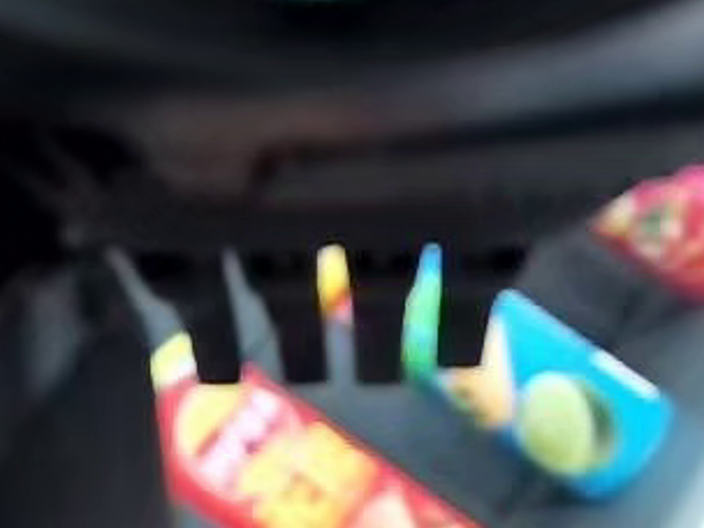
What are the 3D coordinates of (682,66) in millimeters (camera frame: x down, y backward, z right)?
(-13, -52, 23)

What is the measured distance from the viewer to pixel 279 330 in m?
0.111

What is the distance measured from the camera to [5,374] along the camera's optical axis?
0.060m

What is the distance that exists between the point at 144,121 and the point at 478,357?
0.083 m

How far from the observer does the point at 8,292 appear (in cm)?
6.2

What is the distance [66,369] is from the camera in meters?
0.068

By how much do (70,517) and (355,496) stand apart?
0.672 feet

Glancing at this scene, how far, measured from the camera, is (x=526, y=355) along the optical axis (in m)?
0.322

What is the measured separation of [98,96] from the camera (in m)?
0.052

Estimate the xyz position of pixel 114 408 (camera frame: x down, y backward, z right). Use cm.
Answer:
(1.6, -7.6, -2.6)

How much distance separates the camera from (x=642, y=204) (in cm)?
37.7

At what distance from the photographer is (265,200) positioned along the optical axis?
0.211ft

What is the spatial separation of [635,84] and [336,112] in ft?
0.069

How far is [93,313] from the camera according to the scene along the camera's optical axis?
0.239 feet

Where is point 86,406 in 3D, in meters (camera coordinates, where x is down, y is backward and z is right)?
(0.015, -0.071, -0.027)
